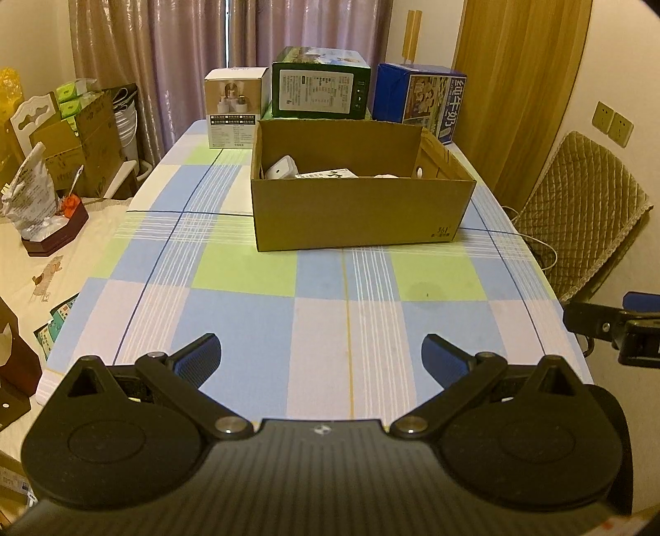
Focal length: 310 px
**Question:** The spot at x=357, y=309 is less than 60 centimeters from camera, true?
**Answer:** yes

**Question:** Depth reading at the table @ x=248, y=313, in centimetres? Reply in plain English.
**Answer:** Roughly 38.7 centimeters from the viewpoint.

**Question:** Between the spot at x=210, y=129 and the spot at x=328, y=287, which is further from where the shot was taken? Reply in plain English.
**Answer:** I'd go with the spot at x=210, y=129.

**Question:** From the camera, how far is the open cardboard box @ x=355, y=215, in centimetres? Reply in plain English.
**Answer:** About 43.6 centimeters from the camera.

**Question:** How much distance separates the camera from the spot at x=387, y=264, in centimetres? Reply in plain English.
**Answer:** Maybe 46.8 centimeters.

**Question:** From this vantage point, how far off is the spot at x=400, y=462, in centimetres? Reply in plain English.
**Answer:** Close to 4.8 centimeters.

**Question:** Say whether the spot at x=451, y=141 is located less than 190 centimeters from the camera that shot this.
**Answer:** yes

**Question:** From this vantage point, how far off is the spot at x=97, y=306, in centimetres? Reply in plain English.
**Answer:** Roughly 36.0 centimeters.

